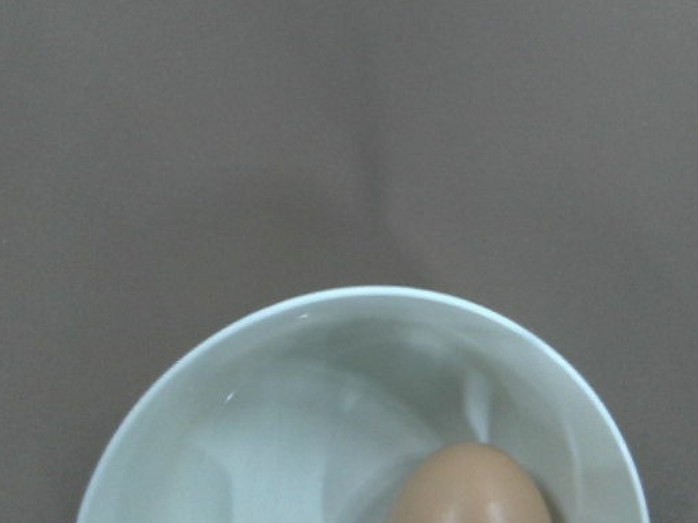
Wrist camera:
Which is the far one, the spot at (493, 326) or the spot at (362, 270)? Reply in plain English.
The spot at (362, 270), I'd say.
please estimate depth for the spot at (532, 270)
Answer in millimeters. Reply in plain English.
181 mm or so.
I'd like the distance from the camera to the spot at (501, 373). Answer in millimeters. Reply in plain English.
Maybe 162 mm.
